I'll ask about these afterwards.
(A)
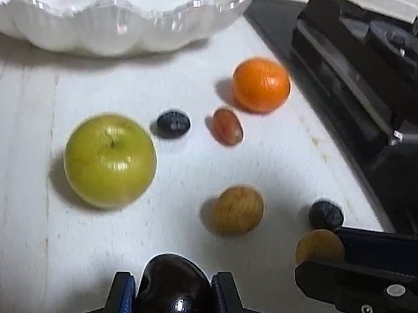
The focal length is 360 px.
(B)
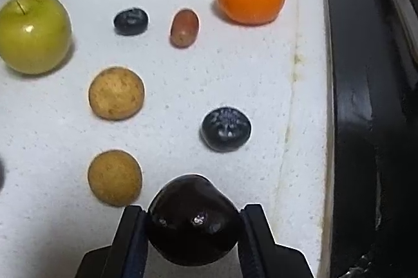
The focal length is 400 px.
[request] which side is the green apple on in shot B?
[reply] left
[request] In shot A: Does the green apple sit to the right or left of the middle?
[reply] left
